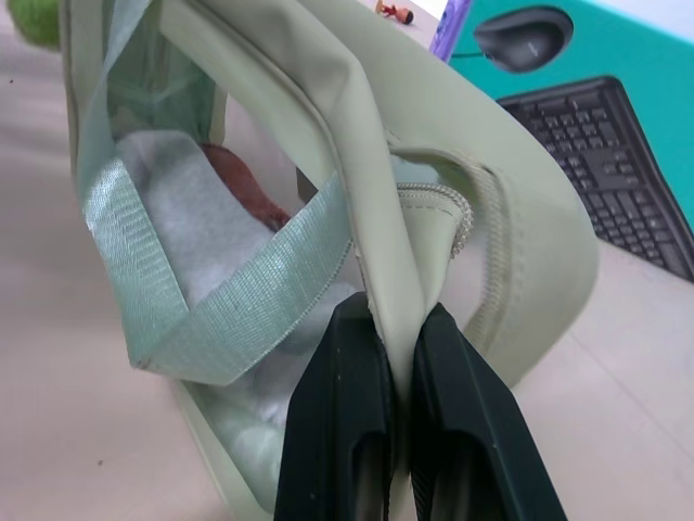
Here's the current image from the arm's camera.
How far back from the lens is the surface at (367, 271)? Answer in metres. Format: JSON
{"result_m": 0.075}

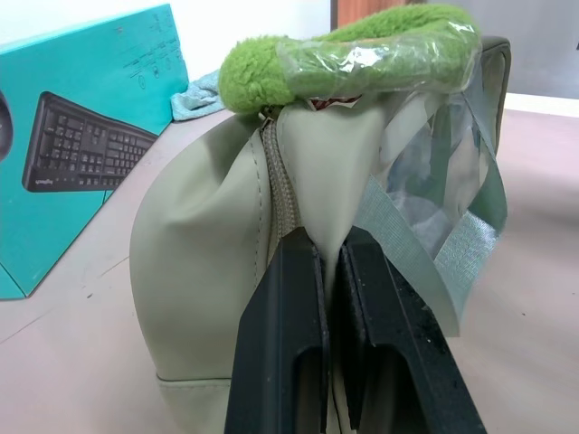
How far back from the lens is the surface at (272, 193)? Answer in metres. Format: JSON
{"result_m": 0.101}

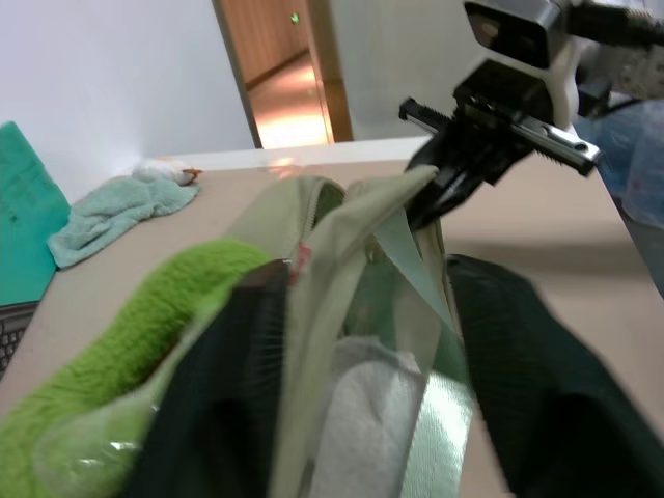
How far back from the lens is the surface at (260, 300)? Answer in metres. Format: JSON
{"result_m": 0.079}

